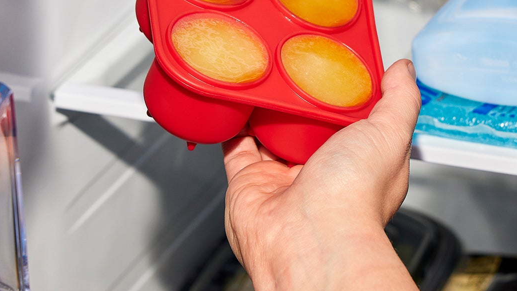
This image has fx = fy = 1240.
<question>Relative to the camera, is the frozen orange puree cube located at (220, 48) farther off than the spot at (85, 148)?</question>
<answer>no</answer>
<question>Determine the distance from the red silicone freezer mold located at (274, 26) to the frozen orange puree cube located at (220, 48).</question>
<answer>approximately 0.040 metres</answer>
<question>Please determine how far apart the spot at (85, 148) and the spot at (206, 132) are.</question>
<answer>approximately 0.203 metres</answer>
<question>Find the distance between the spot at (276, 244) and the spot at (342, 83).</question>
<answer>approximately 0.092 metres</answer>
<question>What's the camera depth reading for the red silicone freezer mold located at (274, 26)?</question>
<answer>approximately 0.637 metres</answer>
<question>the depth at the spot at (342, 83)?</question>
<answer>approximately 0.625 metres</answer>
